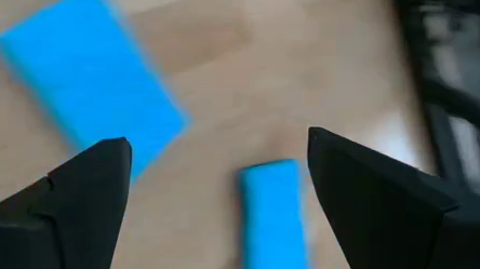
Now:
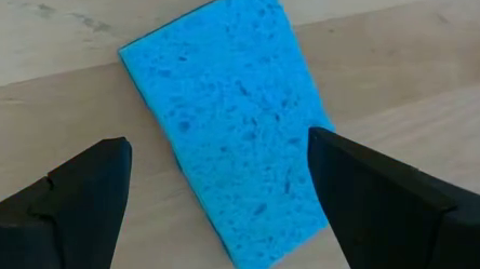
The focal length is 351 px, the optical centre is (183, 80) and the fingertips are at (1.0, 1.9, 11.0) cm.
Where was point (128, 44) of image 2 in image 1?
[0, 34]
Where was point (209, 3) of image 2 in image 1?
[56, 2]
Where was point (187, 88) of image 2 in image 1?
[56, 62]
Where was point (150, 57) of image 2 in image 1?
[24, 41]
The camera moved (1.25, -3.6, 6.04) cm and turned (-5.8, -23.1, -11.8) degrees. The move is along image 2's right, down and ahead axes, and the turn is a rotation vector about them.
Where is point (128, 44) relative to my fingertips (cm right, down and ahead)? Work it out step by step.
In image 1: (0, 34)
Lens distortion: small
Corrected for the turn = (0, 34) rotated by (5.8, 23.1, 11.8) degrees = (168, -16)
Shift in y = -16 - 44 = -60 px
Pixels from centre = -16 - 80 = -96 px
Depth = (focal length * move down - pixels from centre * move ahead) / shift = (351 * (-3.6) - (-96) * 6.04) / (-60) = (-1263.6 - (-579.84)) / (-60) = -683.76 / (-60) = 11.4 cm
Right of the camera = (x - centre x) * depth / focal length = (128 - 183) * 11.4 / 351 = -1.8 cm
Down from the camera = (y - centre y) * depth / focal length = (44 - 80) * 11.4 / 351 = -1.2 cm
Offset = (right, down, depth) - fingertips = (-1.8, -1.2, 11.4) - (1.0, 1.9, 11.0) = (-2.8, -3.1, 0.4) cm
Between the fingers? no
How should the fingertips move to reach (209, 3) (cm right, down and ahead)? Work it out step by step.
In image 1: (56, 2)
Lens distortion: small
Corrected for the turn = (56, 2) rotated by (5.8, 23.1, 11.8) degrees = (222, -41)
Shift in y = -41 - 3 = -44 px
Pixels from centre = -41 - 80 = -121 px
Depth = (focal length * move down - pixels from centre * move ahead) / shift = (351 * (-3.6) - (-121) * 6.04) / (-44) = (-1263.6 - (-730.84)) / (-44) = -532.76 / (-44) = 12.1 cm
Right of the camera = (x - centre x) * depth / focal length = (209 - 183) * 12.1 / 351 = 0.9 cm
Down from the camera = (y - centre y) * depth / focal length = (3 - 80) * 12.1 / 351 = -2.7 cm
Offset = (right, down, depth) - fingertips = (0.9, -2.7, 12.1) - (1.0, 1.9, 11.0) = (-0.1, -4.6, 1.1) cm
Between the fingers? no
